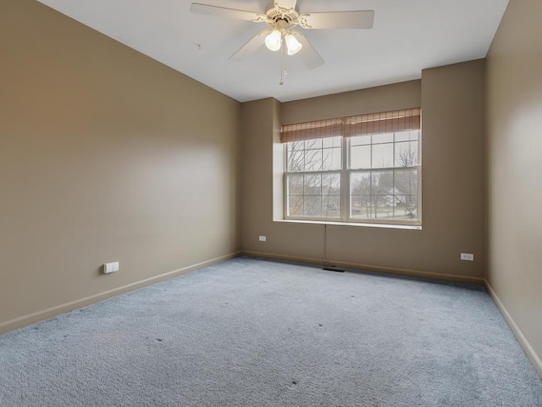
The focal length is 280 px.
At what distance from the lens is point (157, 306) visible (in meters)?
2.70

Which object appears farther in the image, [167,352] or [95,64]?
[95,64]

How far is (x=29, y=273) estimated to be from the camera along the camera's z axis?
232 cm

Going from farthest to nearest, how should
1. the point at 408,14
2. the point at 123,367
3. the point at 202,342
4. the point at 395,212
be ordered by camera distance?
the point at 395,212 → the point at 408,14 → the point at 202,342 → the point at 123,367

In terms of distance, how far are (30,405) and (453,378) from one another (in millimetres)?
2275

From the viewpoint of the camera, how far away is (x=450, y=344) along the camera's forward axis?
2010mm

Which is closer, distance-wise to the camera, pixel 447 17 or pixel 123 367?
pixel 123 367

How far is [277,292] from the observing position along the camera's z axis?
311 centimetres

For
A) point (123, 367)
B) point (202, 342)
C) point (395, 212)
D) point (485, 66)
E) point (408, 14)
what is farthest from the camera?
point (395, 212)

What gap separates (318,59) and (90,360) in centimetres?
302

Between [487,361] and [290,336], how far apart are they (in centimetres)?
128

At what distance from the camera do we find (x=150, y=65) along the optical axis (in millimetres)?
3301

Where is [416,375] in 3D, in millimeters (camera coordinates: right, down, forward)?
(860, 1012, 1662)

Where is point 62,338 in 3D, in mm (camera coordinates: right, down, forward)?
(-1541, 999, 2085)

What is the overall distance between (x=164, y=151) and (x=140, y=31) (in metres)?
1.27

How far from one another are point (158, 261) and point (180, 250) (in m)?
0.36

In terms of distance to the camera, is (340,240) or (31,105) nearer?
(31,105)

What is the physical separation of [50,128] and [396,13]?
3193mm

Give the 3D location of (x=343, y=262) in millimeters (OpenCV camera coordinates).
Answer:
(1071, 874, 4170)

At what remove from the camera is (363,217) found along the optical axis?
4.31 meters

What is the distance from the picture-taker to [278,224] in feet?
15.2

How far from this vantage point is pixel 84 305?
2686 mm

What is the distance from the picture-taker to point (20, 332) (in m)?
2.18
